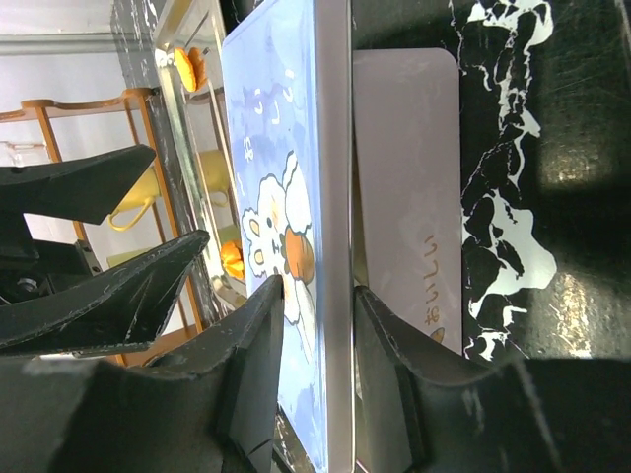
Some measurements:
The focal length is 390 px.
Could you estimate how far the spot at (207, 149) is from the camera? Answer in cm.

43.5

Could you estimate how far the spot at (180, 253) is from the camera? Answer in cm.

23.2

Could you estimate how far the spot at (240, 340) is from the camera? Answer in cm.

8.6

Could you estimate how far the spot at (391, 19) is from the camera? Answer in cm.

16.6

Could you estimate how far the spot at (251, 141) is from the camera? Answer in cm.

18.3

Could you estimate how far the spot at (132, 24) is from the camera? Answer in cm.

59.1

